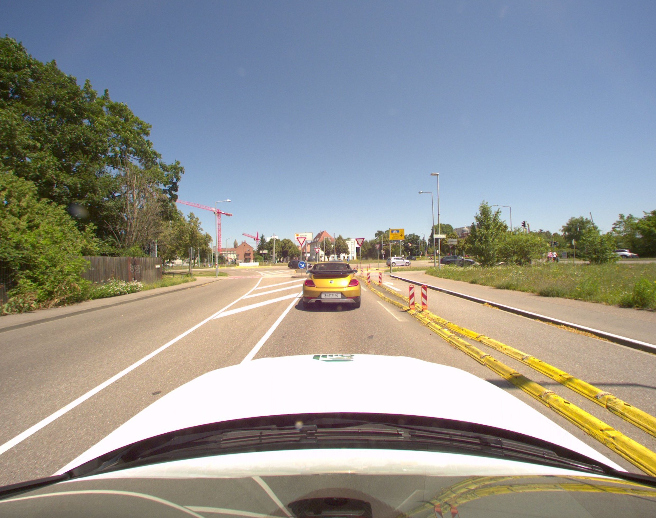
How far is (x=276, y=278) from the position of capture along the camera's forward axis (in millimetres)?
22184

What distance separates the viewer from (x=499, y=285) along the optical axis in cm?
1077

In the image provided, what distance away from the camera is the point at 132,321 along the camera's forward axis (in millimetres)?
7149

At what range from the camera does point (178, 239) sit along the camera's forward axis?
36.4 meters

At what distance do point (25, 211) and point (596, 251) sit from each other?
4004 cm

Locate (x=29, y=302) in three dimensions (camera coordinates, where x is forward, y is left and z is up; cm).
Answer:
(911, 1053, -153)

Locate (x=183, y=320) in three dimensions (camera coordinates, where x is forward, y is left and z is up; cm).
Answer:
(703, 396, -165)

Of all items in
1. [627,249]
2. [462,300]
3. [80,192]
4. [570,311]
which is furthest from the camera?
[627,249]

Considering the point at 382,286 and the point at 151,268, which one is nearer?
the point at 382,286

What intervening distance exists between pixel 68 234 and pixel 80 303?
4924mm

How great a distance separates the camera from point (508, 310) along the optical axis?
23.4 ft

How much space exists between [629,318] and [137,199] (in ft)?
78.9

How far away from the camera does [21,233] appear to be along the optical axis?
35.7 feet

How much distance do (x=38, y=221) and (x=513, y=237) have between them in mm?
31086

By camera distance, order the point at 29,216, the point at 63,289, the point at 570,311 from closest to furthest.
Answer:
the point at 570,311
the point at 63,289
the point at 29,216

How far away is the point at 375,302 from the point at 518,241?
2061 cm

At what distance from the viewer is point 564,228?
247 feet

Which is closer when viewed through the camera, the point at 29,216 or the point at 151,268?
the point at 29,216

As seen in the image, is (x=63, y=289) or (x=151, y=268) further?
(x=151, y=268)

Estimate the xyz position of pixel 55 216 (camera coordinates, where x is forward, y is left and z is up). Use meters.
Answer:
(11.80, 12.47, 1.91)

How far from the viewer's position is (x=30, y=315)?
844 cm

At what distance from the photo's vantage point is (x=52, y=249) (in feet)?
35.3

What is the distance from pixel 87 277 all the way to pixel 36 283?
8.51 ft
